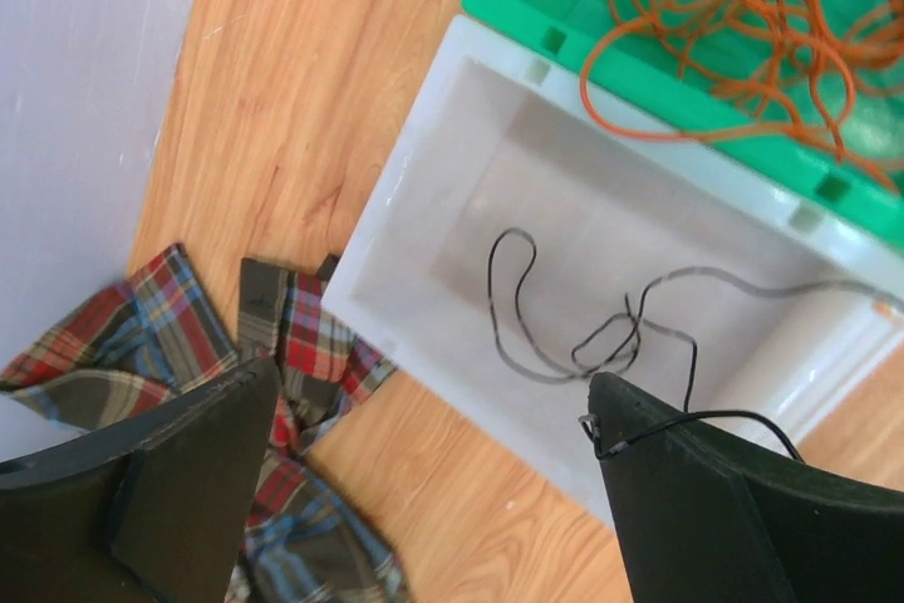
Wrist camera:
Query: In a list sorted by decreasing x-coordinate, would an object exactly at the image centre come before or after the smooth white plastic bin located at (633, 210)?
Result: After
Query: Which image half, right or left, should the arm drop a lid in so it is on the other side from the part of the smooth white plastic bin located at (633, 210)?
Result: Left
